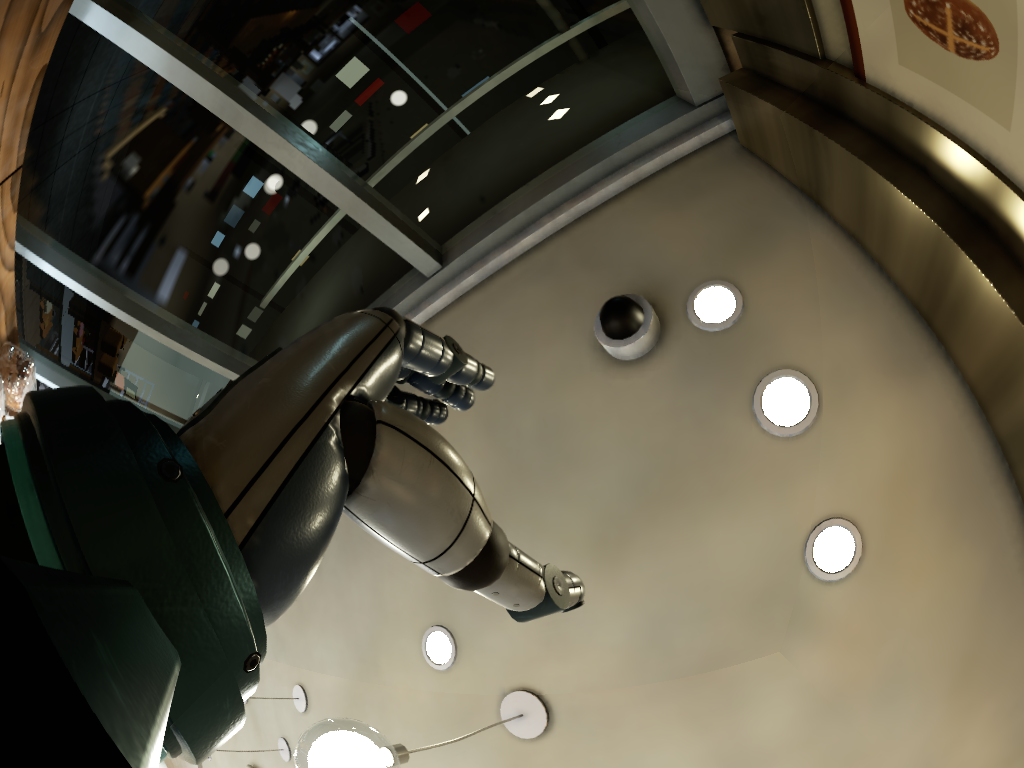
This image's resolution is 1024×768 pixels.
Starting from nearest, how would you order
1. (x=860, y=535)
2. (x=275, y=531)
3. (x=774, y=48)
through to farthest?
(x=275, y=531) < (x=860, y=535) < (x=774, y=48)

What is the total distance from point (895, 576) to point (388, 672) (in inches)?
35.98

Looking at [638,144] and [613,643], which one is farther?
[638,144]

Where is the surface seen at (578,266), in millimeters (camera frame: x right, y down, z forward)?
(145, -257, 832)

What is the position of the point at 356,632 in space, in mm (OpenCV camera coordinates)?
(-370, 592, 765)

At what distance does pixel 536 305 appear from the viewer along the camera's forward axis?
859 mm

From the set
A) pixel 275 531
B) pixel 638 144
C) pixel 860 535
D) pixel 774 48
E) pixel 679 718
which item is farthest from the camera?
pixel 638 144

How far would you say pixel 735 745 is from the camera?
0.980ft

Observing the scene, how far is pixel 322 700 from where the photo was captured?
2.395 feet

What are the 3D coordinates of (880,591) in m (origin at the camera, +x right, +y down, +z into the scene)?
(0.453, 0.255, 0.286)

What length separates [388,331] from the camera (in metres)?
0.111

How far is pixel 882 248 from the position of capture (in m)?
0.394

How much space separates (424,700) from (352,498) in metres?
0.795

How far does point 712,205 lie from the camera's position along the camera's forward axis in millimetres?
679

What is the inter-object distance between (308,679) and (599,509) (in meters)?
0.976

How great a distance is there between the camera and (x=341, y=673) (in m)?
0.735

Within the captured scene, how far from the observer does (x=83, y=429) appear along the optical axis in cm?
2.8

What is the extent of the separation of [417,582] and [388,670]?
227 mm

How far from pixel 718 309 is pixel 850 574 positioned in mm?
455

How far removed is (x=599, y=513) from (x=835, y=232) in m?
0.639

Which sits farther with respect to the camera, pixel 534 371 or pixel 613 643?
pixel 534 371

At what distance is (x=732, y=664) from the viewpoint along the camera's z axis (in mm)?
364
